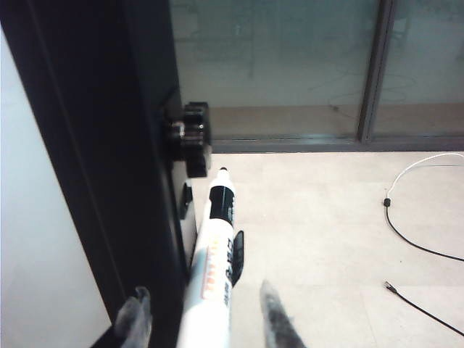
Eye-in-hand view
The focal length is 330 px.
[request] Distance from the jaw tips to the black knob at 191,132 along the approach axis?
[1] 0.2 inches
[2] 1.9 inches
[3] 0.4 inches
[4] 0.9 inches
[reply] 4
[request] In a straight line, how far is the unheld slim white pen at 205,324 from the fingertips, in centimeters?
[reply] 0.6 centimeters.
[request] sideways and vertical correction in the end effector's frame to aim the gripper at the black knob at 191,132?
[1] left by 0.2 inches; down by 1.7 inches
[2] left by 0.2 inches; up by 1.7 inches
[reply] 2
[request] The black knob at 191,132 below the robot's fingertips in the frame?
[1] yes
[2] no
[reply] 2
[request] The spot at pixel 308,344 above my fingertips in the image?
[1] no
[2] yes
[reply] 1
